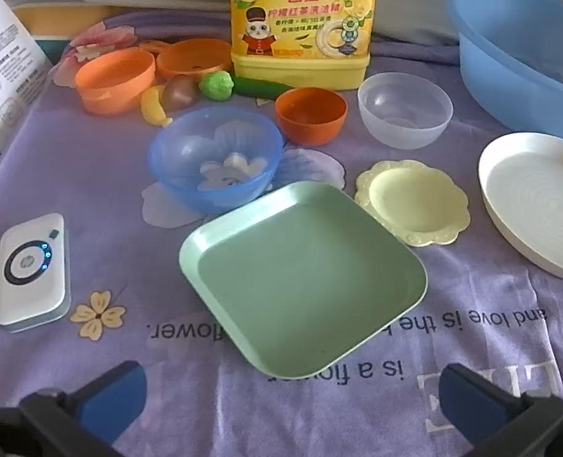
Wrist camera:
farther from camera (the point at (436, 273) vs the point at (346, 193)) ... the point at (346, 193)
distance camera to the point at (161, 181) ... 0.329 m
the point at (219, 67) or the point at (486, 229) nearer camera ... the point at (486, 229)
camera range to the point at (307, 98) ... 0.429 m
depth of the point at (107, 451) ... 0.070 m
